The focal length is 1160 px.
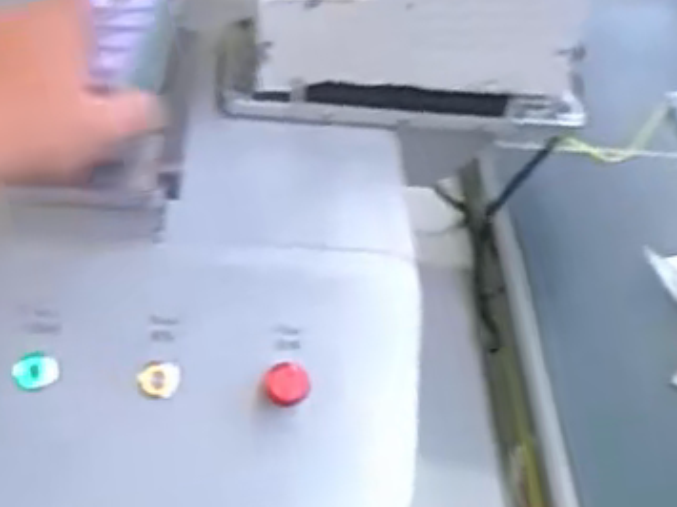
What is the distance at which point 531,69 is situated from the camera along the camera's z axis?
792mm

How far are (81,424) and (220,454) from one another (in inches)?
3.15

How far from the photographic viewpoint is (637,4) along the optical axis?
1176 mm

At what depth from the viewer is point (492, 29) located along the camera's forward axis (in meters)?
0.777

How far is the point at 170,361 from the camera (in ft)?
2.118

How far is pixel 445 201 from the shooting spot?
3.246 ft

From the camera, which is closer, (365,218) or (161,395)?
(161,395)

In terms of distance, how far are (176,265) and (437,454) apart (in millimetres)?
229

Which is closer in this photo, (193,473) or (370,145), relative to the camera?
(193,473)

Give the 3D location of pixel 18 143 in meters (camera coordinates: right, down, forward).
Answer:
(-0.161, -0.056, 0.573)

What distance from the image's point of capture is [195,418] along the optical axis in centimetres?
63.7

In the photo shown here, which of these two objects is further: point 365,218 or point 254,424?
point 365,218

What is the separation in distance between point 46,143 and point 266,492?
0.724 feet

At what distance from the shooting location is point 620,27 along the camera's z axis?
1153 mm

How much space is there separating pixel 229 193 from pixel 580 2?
25.7 centimetres

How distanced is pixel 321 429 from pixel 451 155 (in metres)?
0.322

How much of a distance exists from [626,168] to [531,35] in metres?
0.177

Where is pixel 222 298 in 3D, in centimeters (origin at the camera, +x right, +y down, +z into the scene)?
(-6.6, 2.5, 65.5)

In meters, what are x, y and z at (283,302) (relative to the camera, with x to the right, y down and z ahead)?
(-0.031, 0.027, 0.653)

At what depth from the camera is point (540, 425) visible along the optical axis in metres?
0.905

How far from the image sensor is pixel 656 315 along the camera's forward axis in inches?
34.43
